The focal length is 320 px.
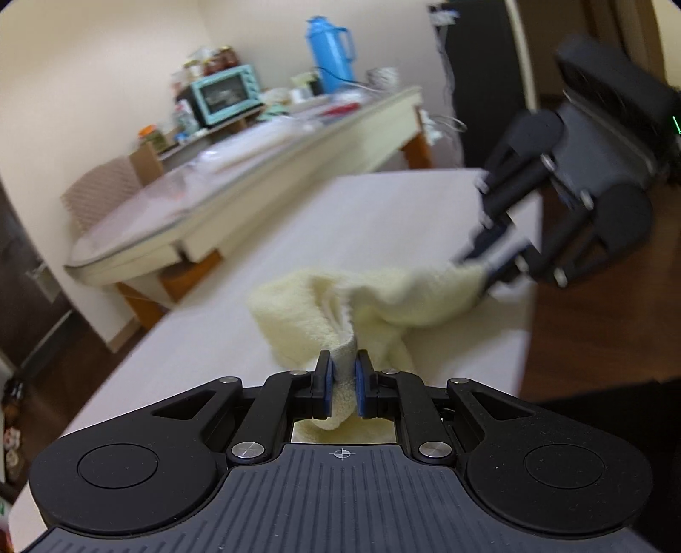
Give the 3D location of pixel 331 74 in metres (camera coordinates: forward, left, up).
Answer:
(0.944, 0.036, 0.716)

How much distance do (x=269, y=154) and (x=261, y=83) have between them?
1540mm

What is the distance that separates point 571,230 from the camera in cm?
15.9

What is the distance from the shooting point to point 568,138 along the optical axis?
0.159 metres

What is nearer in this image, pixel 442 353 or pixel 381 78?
pixel 442 353

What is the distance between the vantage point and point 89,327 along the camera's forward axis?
1843 mm

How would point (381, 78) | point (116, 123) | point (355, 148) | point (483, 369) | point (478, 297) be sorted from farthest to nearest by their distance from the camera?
point (116, 123) > point (381, 78) > point (355, 148) > point (478, 297) > point (483, 369)

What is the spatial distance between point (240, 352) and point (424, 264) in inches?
7.17

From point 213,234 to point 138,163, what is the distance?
141.8 cm

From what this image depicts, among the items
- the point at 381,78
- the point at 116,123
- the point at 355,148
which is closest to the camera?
the point at 355,148

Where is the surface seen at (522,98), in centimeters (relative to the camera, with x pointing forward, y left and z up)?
(82.3, -61.2, 61.4)

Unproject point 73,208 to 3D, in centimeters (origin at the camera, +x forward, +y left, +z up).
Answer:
(110.0, 130.0, 34.5)

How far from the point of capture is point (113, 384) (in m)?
0.283

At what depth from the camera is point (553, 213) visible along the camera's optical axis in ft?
4.339

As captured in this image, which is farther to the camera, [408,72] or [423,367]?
[408,72]

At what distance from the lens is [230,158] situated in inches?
19.58

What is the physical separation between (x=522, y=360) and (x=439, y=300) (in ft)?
0.224

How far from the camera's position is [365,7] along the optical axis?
101.7 centimetres

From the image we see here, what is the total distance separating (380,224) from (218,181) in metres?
0.258

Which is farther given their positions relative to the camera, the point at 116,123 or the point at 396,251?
the point at 116,123

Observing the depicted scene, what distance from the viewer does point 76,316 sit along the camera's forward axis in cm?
208.7

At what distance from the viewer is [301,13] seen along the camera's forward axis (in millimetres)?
1199

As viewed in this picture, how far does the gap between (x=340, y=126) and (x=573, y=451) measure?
2.075ft
